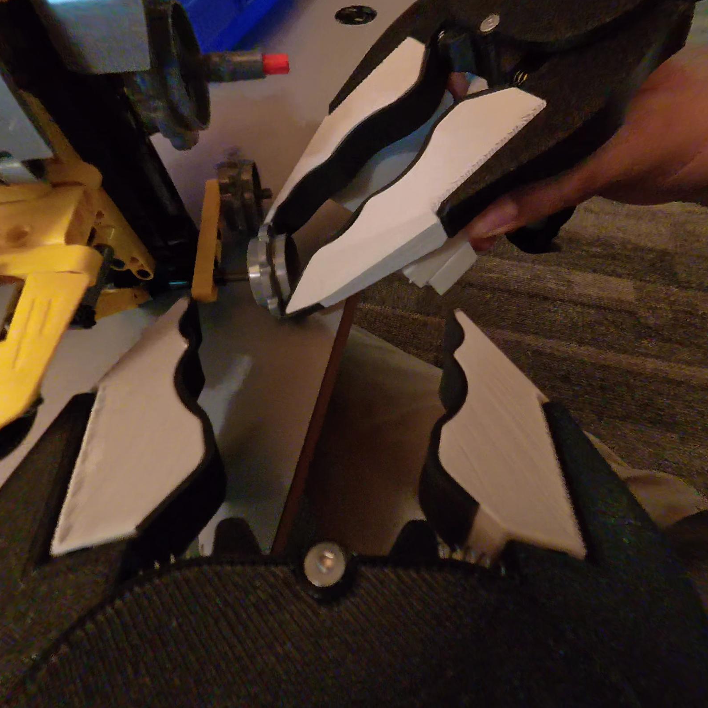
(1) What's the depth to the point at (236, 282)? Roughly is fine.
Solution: 17 cm
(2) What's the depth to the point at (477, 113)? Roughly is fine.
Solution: 11 cm
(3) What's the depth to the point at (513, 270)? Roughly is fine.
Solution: 108 cm
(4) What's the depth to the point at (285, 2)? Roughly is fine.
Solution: 30 cm
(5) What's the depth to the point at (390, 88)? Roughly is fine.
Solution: 13 cm
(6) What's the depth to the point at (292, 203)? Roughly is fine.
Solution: 14 cm
